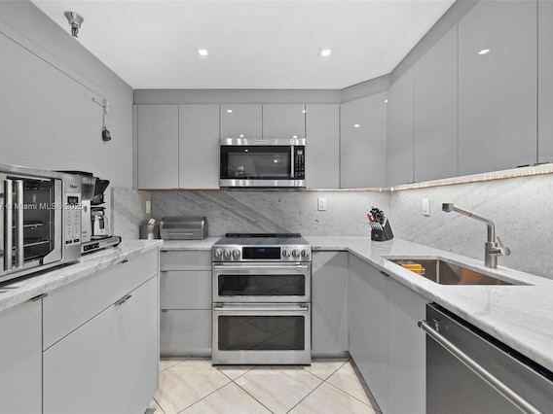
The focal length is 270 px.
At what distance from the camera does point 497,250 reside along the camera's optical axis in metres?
1.32

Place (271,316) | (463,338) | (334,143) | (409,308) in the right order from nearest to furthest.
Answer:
1. (463,338)
2. (409,308)
3. (271,316)
4. (334,143)

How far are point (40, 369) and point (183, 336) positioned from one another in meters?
1.40

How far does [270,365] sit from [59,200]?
1824 millimetres

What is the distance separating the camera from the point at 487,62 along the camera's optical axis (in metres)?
1.16

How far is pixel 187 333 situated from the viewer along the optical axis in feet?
6.91

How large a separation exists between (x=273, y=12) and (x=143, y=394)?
2.22m

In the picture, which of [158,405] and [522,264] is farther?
[158,405]

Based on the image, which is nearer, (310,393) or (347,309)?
(310,393)

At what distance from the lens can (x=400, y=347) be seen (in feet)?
4.17

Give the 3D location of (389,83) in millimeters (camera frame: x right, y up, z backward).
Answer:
(924, 1016, -2213)

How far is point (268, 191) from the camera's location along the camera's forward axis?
2708 mm

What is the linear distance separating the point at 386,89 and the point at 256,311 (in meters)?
2.07

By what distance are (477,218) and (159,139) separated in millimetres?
2409

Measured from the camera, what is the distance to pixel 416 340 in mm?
1135

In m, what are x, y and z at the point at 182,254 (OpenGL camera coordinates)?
(-0.75, -0.37, -2.11)

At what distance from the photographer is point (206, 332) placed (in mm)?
2107

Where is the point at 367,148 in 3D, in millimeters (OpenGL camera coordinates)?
(779, 507, -2323)

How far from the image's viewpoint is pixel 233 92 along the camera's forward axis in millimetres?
2430

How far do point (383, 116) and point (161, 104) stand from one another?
1.95 metres

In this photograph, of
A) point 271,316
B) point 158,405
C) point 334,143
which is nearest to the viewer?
point 158,405

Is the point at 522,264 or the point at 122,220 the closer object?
the point at 522,264

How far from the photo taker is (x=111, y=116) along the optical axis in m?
2.09
